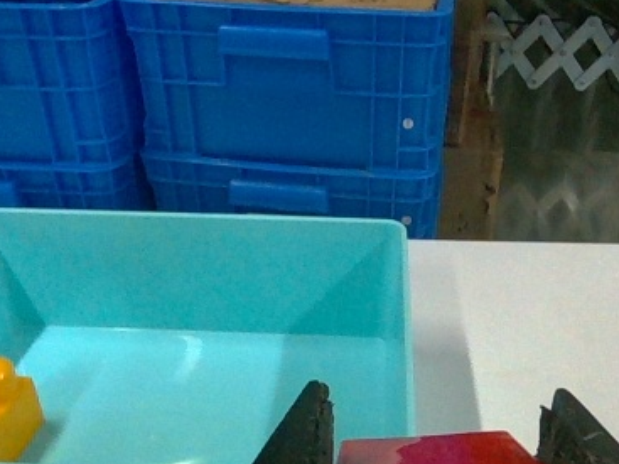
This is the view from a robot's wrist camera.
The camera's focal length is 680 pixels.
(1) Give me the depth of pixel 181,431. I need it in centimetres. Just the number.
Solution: 43.7
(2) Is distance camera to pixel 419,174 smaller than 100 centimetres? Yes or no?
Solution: yes
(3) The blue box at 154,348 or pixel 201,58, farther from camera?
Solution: pixel 201,58
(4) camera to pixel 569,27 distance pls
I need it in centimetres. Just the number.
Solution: 149.5
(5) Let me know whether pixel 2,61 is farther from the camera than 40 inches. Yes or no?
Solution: no
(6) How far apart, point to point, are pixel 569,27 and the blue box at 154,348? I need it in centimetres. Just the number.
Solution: 132.3
